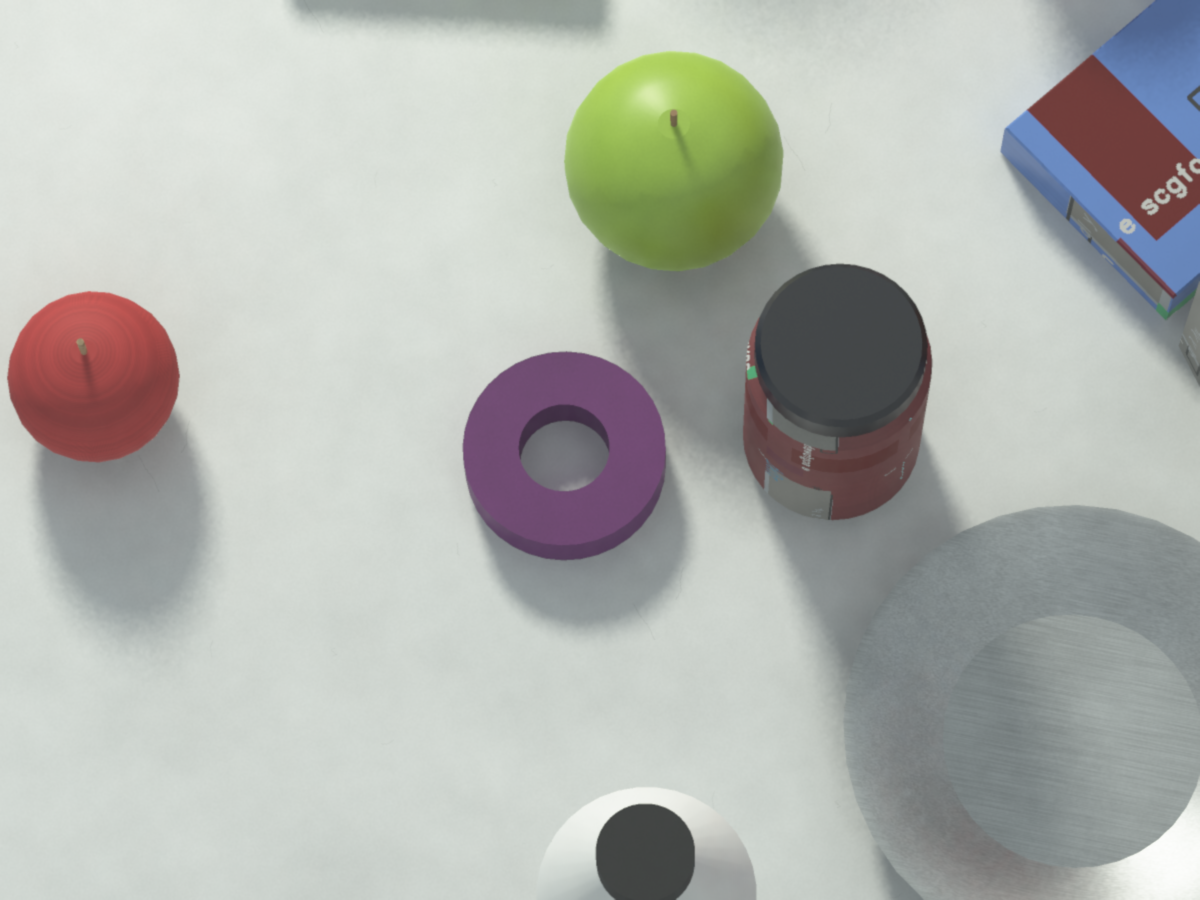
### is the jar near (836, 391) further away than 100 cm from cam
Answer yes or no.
yes

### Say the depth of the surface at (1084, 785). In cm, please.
157

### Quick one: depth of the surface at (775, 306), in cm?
151

